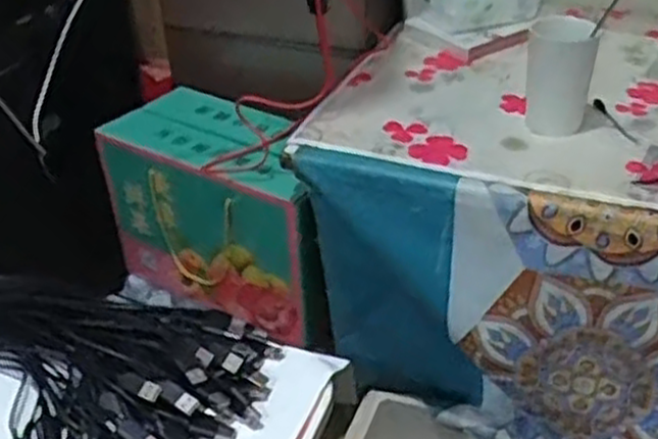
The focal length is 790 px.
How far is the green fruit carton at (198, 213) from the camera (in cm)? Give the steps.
Opposite edges: (98, 128), (330, 349)
Physical span: about 43.8 cm
Span in pixels = sqrt((330 - 98)^2 + (349 - 128)^2) = 320 px
Depth = focal length * physical span / span in pixels = 790 * 43.8 / 320 = 108.1 cm
